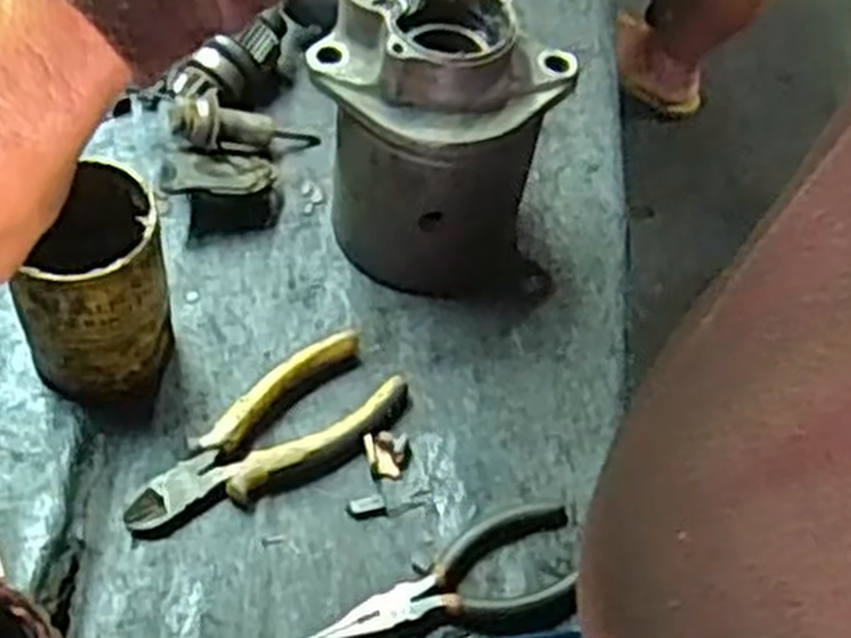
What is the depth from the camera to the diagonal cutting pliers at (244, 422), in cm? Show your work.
Edges: (125, 528), (359, 352)
Real span across the view: about 15.3 cm
Span in pixels = sqrt((359 - 125)^2 + (528 - 352)^2) = 293 px
Focal length: about 1070 px
Depth = focal length * real span / span in pixels = 1070 * 15.3 / 293 = 55.9 cm
